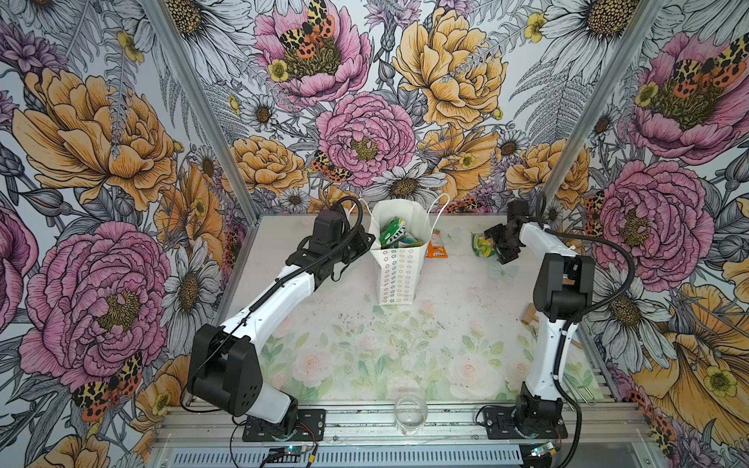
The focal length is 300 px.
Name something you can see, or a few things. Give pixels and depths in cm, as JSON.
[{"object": "white printed paper bag", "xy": [398, 270], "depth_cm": 85.3}, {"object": "green Fox's candy packet", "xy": [408, 239], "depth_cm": 89.4}, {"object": "clear glass cup", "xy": [410, 407], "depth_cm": 78.6}]
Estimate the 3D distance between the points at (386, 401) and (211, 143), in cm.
96.4
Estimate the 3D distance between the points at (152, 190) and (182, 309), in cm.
33.4
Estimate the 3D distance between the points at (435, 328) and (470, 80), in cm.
75.8
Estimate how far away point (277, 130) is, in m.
0.985
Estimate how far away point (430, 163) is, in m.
1.088
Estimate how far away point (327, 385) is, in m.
0.822
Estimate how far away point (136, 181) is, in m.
0.678
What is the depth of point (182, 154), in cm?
83.6
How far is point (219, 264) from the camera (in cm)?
103.2
